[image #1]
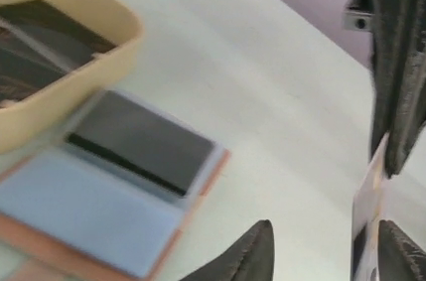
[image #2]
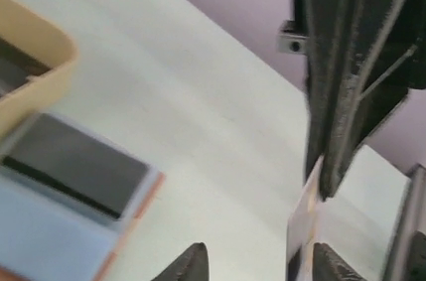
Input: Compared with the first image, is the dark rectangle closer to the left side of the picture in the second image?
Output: Yes
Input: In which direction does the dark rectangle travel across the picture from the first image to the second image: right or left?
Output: Left
